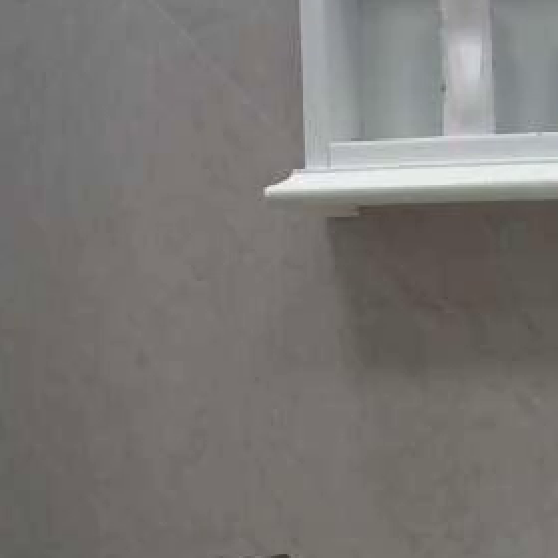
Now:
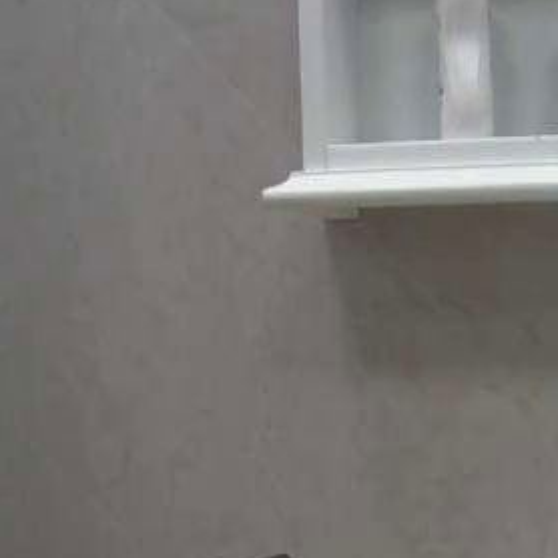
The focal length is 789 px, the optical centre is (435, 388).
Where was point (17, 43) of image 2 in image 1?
[18, 41]
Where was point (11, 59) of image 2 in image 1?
[12, 57]
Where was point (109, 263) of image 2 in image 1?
[110, 262]
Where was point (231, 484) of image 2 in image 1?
[233, 483]
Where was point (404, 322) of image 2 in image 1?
[406, 320]
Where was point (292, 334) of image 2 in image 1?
[293, 332]
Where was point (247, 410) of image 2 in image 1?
[249, 409]
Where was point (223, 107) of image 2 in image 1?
[225, 105]
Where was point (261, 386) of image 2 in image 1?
[263, 385]
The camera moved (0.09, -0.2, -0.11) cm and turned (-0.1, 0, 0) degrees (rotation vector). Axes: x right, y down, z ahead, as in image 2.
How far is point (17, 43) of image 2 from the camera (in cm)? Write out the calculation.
Match in image 1: (18, 41)
Lens distortion: too large to triangulate
Depth by eye ≈ 65.4 cm
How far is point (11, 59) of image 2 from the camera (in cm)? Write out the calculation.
Match in image 1: (12, 57)
Lens distortion: too large to triangulate
Depth by eye ≈ 65.7 cm
